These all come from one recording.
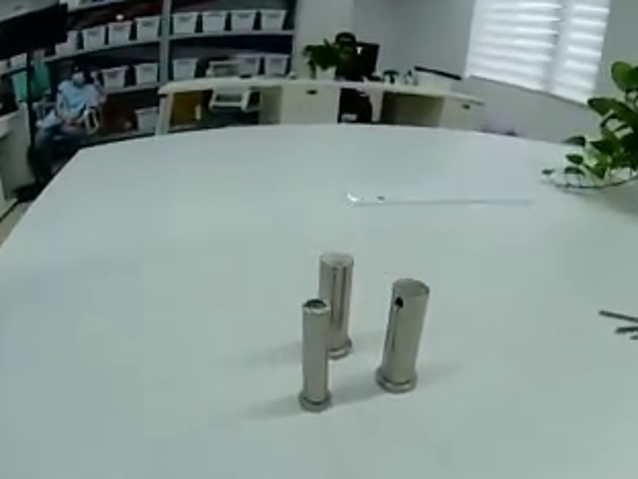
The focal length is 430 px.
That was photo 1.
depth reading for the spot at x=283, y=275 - 36.0 centimeters.
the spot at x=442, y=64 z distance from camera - 440.4 centimeters.
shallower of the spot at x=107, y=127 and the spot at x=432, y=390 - The spot at x=432, y=390.
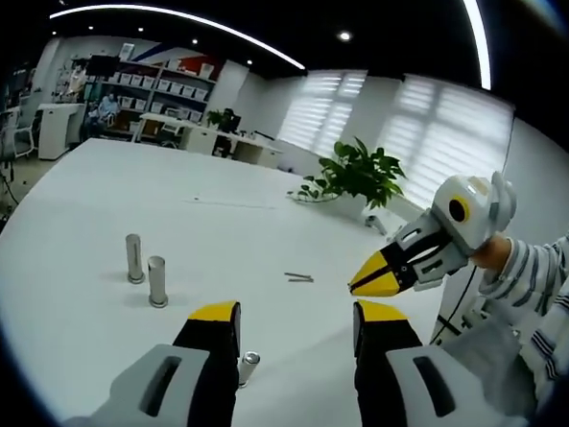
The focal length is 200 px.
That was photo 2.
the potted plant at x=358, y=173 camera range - 81.8 centimeters.
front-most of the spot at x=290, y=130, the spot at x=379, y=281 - The spot at x=379, y=281.
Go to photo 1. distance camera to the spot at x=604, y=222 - 59.4 centimeters.
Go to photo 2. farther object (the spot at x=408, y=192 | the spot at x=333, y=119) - The spot at x=333, y=119.
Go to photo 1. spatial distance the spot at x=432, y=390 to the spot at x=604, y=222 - 54.2 centimeters.
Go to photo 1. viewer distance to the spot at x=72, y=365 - 25.0 centimeters.
